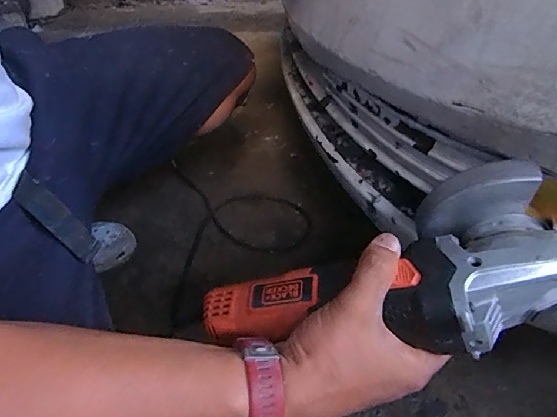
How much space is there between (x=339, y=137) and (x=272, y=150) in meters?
0.512

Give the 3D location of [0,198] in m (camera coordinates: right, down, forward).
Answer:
(-0.241, -0.008, 0.337)

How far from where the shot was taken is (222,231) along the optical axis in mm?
820

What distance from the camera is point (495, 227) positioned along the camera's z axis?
296mm

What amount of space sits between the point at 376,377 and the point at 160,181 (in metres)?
0.751

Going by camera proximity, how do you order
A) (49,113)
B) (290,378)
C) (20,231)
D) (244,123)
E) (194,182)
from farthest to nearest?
1. (244,123)
2. (194,182)
3. (49,113)
4. (20,231)
5. (290,378)

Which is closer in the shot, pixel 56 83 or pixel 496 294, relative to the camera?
pixel 496 294

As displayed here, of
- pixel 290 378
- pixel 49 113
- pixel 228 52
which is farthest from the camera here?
pixel 228 52

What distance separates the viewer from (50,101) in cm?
42.9

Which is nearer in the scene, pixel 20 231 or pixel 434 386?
pixel 20 231

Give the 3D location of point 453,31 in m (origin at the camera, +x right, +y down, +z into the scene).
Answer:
(0.122, -0.126, 0.304)

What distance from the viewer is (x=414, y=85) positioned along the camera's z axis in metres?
0.344

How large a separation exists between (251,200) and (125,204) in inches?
10.53

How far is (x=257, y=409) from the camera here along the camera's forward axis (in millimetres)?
248

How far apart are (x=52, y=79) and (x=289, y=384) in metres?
0.411

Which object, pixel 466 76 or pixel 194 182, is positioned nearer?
pixel 466 76

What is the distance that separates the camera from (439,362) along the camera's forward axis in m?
0.305

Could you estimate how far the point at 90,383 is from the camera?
21.6cm

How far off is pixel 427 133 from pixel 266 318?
0.712 feet

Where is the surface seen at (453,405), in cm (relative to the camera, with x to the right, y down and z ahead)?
(22.3, 25.5, 57.3)

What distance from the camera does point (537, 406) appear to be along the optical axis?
0.573 metres

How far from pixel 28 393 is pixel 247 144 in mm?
909

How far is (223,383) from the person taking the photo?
9.73 inches
